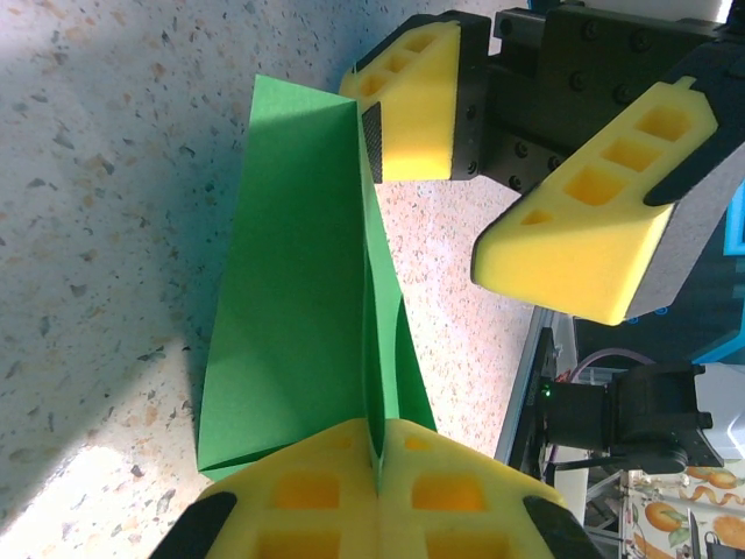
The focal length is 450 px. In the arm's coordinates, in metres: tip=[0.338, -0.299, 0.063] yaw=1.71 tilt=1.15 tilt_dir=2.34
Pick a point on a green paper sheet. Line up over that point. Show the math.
Green paper sheet: at (311, 349)
Spot straight below the gripper: (231, 421)
Gap right in the image: about 0.011 m
Gap up in the image: about 0.019 m
Image right, in the arm's axes = (cos(yaw), sin(yaw)) = (cos(1.71), sin(1.71)) = (-0.139, 0.990)
Image up, in the arm's axes = (-sin(yaw), cos(yaw)) = (-0.990, -0.139)
Move = gap right * image right + gap up * image up = 0.011 * (-0.139, 0.990) + 0.019 * (-0.990, -0.139) = (-0.020, 0.008) m
Target = tip + move = (0.338, -0.299) + (-0.020, 0.008) = (0.318, -0.291) m
Length of the move = sqrt((-0.020)^2 + 0.008^2) = 0.022 m
Lined up before moving (within 0.02 m)? 0.022 >= 0.02, so no
